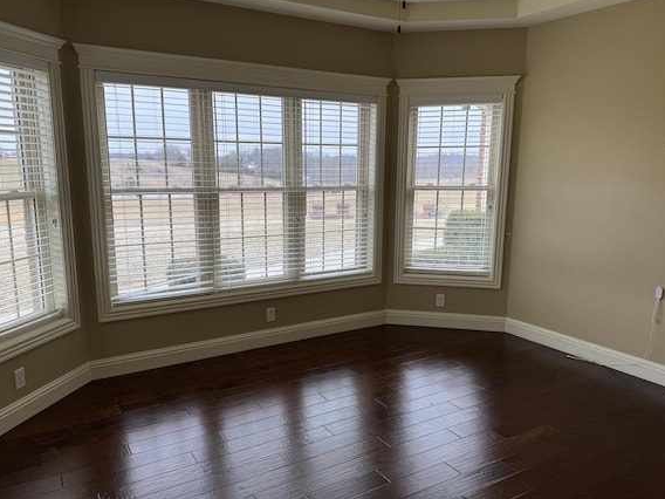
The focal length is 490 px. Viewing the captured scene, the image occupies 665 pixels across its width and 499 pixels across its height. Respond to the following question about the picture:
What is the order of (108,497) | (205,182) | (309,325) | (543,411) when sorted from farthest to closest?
(309,325), (205,182), (543,411), (108,497)

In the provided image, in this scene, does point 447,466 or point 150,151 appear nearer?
point 447,466

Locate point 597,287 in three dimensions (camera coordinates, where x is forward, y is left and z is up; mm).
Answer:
(3785, -2046, -294)

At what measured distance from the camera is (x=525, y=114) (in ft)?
13.7

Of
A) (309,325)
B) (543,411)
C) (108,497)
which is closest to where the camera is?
(108,497)

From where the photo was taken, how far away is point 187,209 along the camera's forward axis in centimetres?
362

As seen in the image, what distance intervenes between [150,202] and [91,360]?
118cm

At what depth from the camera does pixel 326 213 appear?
4267 millimetres

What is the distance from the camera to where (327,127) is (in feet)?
13.5

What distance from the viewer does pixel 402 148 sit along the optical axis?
4382 mm

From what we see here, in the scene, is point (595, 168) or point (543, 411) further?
point (595, 168)

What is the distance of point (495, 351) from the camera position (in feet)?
13.2

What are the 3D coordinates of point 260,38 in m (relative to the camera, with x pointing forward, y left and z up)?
(3.70, 0.54, 1.58)

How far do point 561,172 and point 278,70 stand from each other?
7.82 feet

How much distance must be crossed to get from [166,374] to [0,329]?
3.66 ft

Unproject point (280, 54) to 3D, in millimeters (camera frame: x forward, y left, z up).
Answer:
(3788, 398, 1489)

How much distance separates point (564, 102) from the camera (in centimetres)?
388

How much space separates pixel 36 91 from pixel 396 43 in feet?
9.13

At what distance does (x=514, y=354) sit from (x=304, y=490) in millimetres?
2343

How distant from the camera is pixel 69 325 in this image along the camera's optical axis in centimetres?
322

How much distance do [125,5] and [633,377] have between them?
4.33m

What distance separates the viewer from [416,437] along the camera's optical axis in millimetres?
2733
